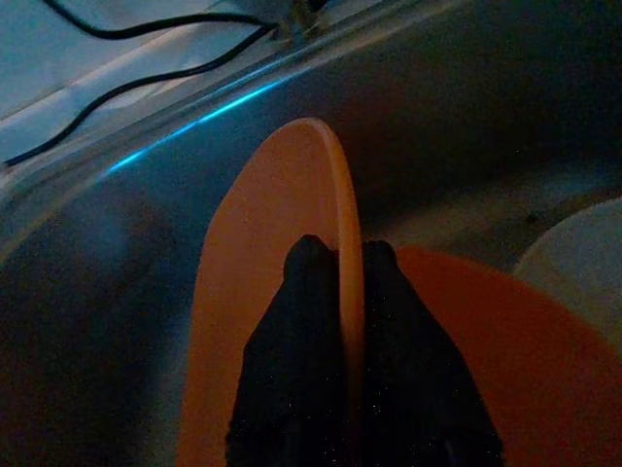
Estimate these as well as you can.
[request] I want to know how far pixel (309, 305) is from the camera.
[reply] approximately 6.7 centimeters
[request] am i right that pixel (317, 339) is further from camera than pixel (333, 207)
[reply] no
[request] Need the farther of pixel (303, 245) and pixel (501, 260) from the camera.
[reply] pixel (501, 260)
